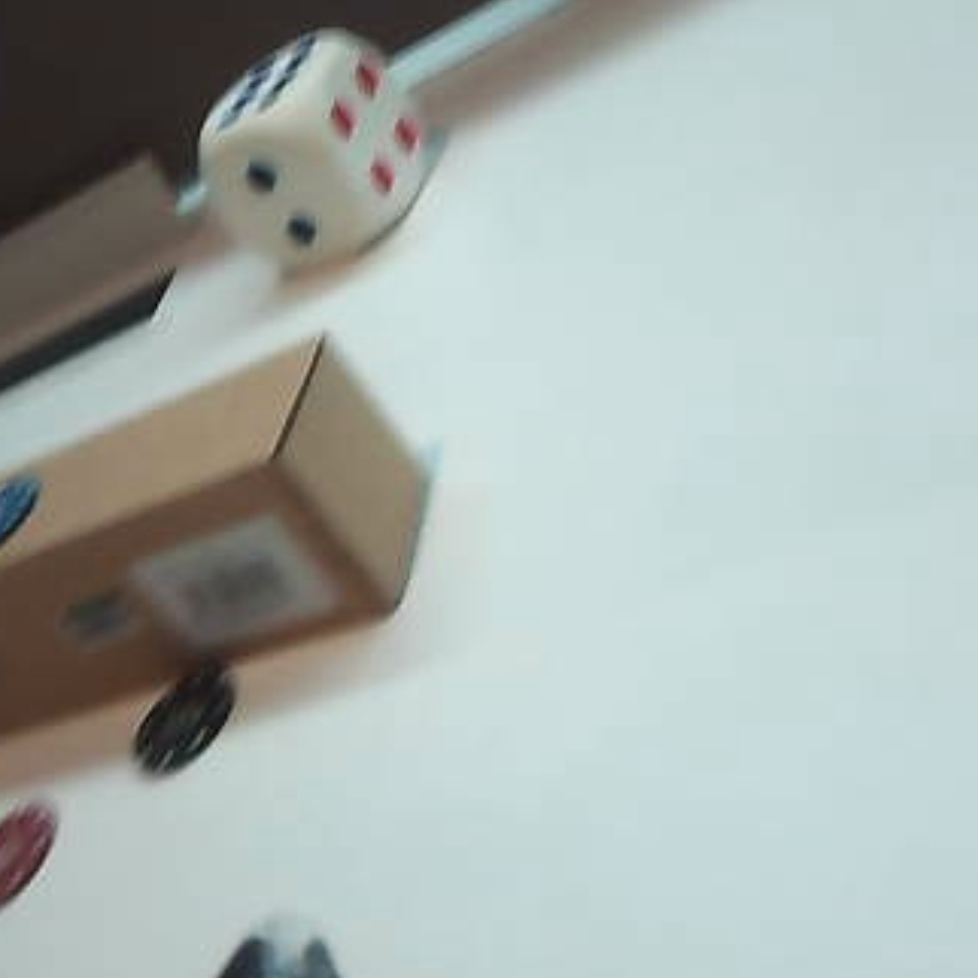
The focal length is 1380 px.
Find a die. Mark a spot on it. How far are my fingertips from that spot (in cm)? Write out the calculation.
Where the fingertips would meet: at (283, 943), depth ≈ 9.6 cm
Die: at (317, 138), depth ≈ 62.7 cm
Forward = object depth − fingertip depth = 62.7 − 9.6 = 53.1 cm
Right of the fingertips ≈ -3.4 cm
Down from the fingertips ≈ -15.9 cm
Total distance = √(forward² + right² + down²) = √(53.1² + (-3.4)² + (-15.9)²) = 55.5 cm
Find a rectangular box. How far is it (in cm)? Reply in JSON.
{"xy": [244, 517], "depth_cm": 41.6}
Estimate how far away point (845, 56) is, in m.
0.54
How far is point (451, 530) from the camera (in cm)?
44.6
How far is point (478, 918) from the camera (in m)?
0.32
